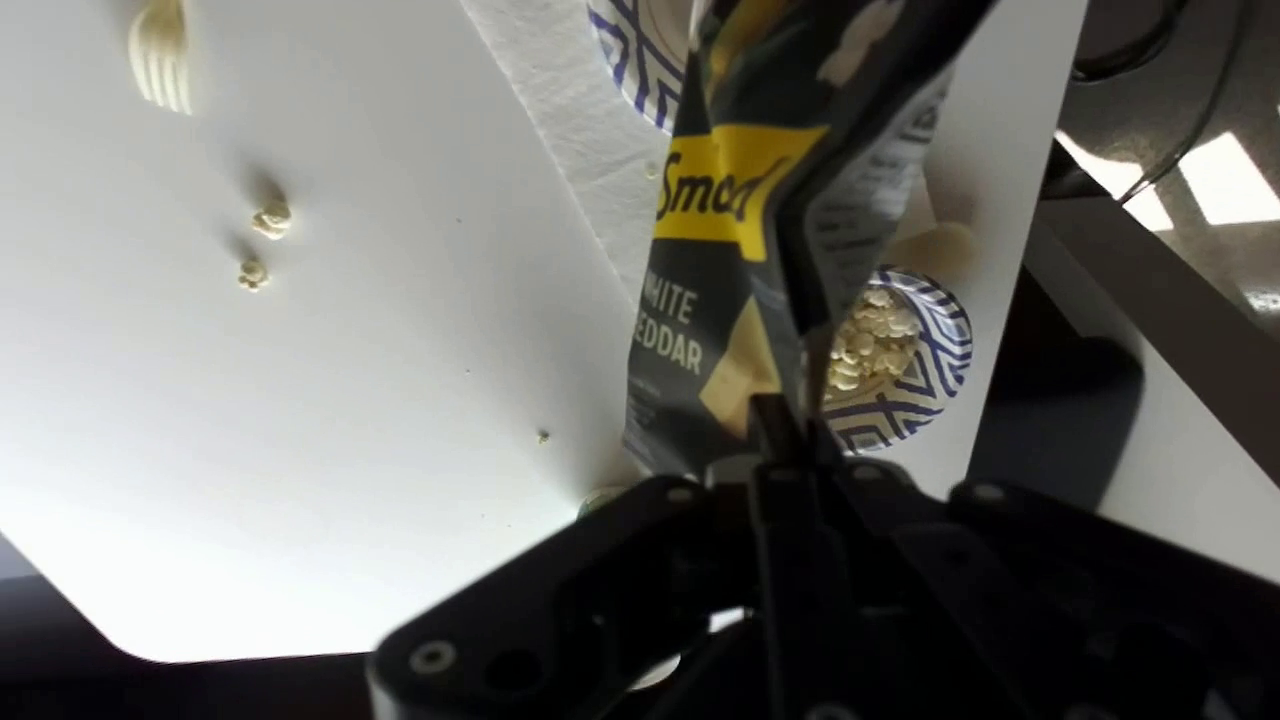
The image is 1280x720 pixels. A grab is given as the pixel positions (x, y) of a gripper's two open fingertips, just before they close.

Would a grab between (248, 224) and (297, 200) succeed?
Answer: Yes

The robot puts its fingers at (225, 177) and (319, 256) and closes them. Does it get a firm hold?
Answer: Yes

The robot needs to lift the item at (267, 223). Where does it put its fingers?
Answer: [[242, 194], [305, 239]]

